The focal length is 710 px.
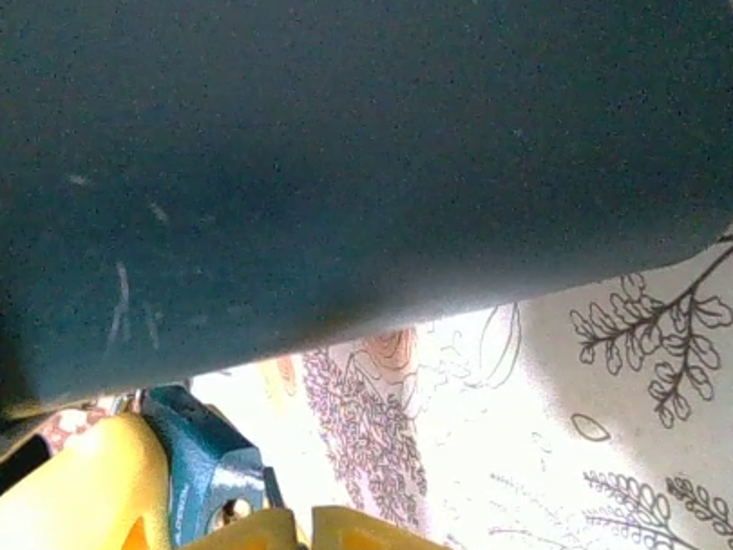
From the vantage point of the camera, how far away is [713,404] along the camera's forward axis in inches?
2.99

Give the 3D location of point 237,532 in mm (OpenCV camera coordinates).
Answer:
(-15, 30, 81)

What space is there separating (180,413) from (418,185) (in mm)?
72

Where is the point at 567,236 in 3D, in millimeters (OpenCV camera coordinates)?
(16, -3, 60)

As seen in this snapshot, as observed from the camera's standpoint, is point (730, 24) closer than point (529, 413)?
Yes

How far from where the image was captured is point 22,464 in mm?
189

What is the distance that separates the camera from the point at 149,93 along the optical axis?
4.5cm

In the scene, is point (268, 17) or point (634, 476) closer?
point (268, 17)

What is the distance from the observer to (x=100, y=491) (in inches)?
4.10

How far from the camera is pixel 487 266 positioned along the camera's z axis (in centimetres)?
5.9

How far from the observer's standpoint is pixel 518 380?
4.34 inches

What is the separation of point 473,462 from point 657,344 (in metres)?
0.058

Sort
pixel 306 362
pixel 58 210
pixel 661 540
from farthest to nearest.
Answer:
pixel 306 362, pixel 661 540, pixel 58 210

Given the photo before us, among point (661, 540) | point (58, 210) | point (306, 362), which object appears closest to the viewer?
point (58, 210)

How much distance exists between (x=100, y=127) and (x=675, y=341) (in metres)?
0.063

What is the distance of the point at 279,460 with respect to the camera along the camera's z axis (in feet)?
1.009

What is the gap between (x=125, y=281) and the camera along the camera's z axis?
0.046 meters

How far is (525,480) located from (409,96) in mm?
81

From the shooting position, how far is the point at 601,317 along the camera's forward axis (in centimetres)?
8.9

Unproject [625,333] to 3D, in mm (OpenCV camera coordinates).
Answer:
(30, 7, 86)

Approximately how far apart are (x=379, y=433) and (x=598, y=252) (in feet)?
0.398

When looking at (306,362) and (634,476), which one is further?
(306,362)

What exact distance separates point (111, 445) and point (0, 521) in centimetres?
2.3
